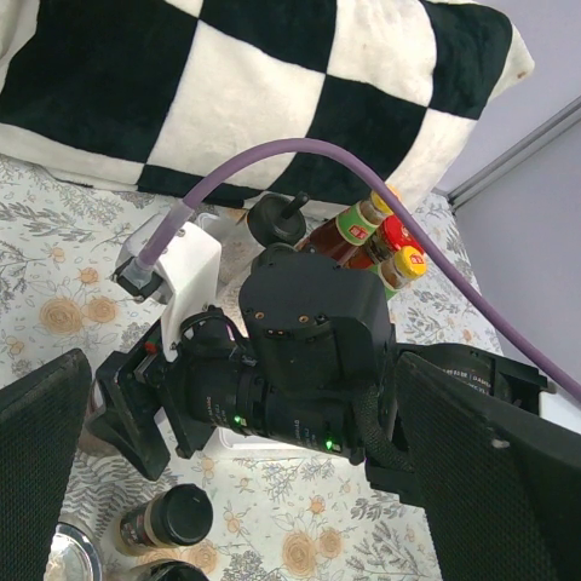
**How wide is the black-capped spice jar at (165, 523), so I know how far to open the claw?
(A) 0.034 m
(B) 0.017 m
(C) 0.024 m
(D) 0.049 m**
(A) 0.034 m

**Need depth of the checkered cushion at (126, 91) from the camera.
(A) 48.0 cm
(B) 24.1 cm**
(A) 48.0 cm

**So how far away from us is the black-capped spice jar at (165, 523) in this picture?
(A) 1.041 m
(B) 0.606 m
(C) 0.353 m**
(C) 0.353 m

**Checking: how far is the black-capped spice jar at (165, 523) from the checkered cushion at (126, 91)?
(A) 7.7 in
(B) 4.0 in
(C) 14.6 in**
(C) 14.6 in

